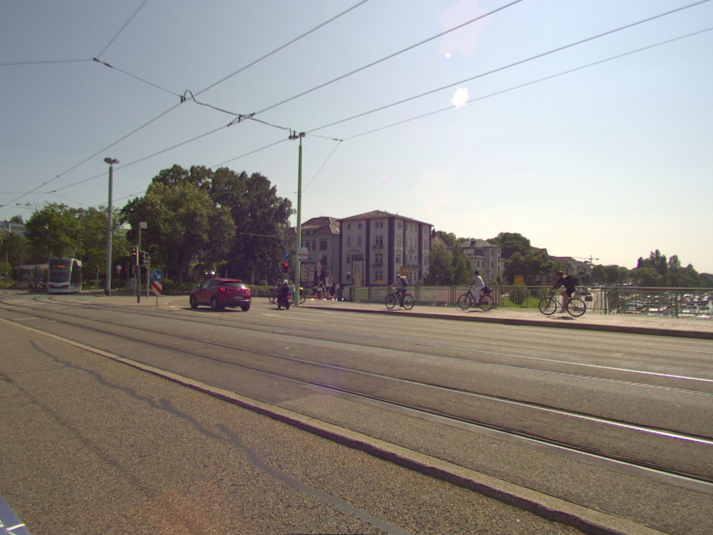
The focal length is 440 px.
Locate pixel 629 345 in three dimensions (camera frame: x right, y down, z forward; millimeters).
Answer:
(6194, 1729, 10481)

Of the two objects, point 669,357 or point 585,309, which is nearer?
point 669,357

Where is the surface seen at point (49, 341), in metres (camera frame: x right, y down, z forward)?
(-6.88, 1.60, 9.58)

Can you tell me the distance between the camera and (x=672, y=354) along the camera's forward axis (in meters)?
9.18

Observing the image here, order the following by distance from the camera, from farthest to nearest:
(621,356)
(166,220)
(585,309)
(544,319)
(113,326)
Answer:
1. (166,220)
2. (585,309)
3. (544,319)
4. (113,326)
5. (621,356)

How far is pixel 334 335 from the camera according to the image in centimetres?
1065

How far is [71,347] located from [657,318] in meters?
17.9

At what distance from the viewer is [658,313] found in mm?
17921

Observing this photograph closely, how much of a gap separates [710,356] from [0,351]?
44.9 feet

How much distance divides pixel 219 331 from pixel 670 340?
37.6 feet

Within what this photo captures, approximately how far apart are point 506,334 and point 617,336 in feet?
9.70

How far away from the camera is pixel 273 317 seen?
55.8ft

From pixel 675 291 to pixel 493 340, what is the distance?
10.8m

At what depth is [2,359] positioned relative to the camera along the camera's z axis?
7482 mm

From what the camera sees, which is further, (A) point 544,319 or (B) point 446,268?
(B) point 446,268

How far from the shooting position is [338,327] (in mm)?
12938

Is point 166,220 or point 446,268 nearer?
point 166,220

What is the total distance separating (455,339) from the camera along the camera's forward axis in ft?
33.7

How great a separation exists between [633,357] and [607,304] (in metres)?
12.4

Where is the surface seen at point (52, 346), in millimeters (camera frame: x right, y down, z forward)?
(-6324, 1596, 8909)

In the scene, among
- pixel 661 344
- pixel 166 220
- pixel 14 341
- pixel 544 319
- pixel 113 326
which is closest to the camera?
pixel 14 341

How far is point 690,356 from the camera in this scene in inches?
354

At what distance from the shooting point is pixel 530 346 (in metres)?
9.16
